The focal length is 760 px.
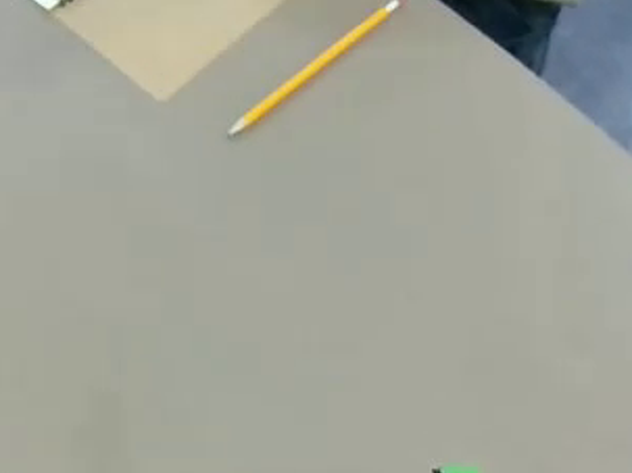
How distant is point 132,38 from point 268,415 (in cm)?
30.8

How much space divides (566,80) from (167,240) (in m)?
1.365

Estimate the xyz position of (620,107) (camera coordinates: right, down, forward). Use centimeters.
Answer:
(69.4, -29.5, 161.8)

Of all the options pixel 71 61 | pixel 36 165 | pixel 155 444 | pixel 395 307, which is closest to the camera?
pixel 155 444

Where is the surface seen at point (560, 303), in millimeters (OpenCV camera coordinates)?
(165, 43, 494)

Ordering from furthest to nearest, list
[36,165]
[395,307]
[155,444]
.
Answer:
[36,165]
[395,307]
[155,444]

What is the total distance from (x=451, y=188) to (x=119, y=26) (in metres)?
0.285

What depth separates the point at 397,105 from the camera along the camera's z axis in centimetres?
54.9

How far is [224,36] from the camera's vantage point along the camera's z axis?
22.38 inches

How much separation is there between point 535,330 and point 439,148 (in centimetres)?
14.4

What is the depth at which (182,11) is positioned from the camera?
57.8 centimetres

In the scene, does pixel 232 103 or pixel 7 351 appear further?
pixel 232 103

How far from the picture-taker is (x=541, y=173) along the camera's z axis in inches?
20.93

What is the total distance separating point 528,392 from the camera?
470 millimetres

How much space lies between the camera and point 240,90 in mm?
550

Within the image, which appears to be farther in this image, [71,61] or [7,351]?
[71,61]

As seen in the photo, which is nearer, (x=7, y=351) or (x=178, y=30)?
(x=7, y=351)

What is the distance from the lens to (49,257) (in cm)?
49.4

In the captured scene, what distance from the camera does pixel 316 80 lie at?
55.6 centimetres

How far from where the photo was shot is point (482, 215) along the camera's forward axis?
0.517m

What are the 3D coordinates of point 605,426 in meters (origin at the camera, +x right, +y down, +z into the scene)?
(0.192, 0.121, 0.462)

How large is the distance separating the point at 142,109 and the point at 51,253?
0.127 meters

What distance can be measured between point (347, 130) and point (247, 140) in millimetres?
72
